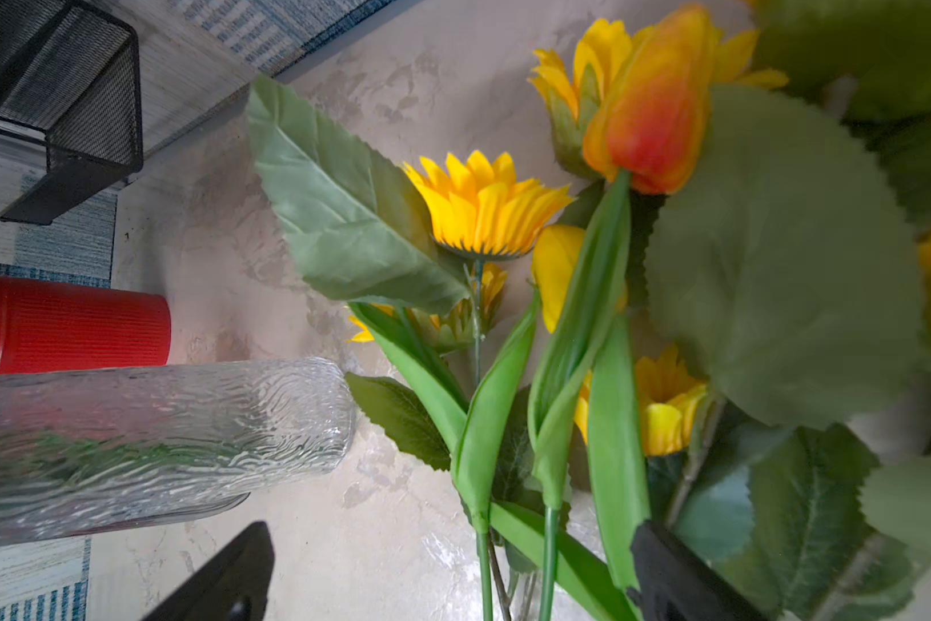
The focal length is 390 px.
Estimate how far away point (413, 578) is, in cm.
24.8
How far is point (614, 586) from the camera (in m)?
0.144
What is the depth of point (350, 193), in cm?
14.8
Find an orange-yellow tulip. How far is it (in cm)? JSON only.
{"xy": [652, 103], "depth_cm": 10.7}
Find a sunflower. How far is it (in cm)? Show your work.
Pixel: (486, 203)
Edges: (428, 207), (571, 201)
Apparent size = √((571 - 428)² + (207 - 201)²) = 143 px
True size ≈ 5.7 cm
Depth = focal length × true size / apparent size = 390 × 5.7 / 143 = 15.5 cm
